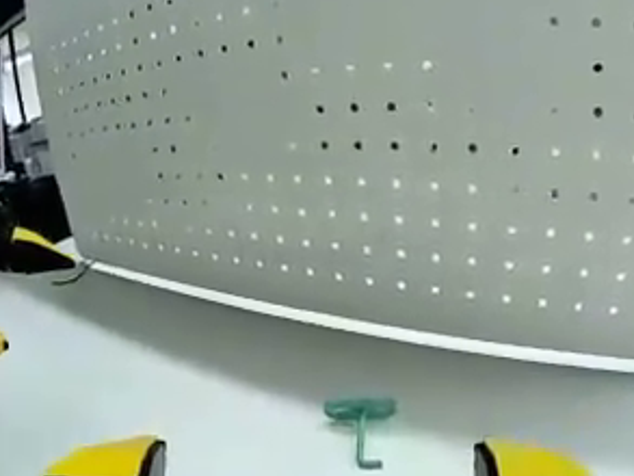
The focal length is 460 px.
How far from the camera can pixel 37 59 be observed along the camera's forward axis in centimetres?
45.4

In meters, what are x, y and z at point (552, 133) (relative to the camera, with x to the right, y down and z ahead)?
(0.139, -0.061, 0.239)

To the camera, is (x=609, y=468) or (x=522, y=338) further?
(x=522, y=338)

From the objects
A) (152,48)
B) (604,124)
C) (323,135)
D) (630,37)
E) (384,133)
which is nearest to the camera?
(630,37)

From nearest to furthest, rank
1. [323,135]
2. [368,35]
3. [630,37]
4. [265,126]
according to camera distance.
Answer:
[630,37] → [368,35] → [323,135] → [265,126]

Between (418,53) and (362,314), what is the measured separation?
205mm

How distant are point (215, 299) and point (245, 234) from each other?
94 mm

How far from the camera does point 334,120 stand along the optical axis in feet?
1.002

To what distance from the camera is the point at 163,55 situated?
355 mm

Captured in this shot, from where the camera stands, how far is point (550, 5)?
20.9 cm

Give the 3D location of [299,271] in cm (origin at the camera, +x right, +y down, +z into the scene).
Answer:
(-1.4, 2.8, 37.6)

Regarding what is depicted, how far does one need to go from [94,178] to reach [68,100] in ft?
0.318

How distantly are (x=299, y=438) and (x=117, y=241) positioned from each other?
33.9 cm

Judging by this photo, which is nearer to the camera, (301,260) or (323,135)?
(323,135)

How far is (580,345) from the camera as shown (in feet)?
0.920

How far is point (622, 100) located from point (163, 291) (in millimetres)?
451

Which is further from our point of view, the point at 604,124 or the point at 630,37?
the point at 604,124

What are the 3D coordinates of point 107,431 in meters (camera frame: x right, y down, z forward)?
(-0.149, 0.139, 0.282)

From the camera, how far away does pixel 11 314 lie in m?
0.455

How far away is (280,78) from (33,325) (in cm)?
37.5

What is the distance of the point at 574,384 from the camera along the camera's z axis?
0.890 ft

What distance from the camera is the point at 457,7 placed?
23.5 cm

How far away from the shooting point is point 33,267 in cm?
26.2
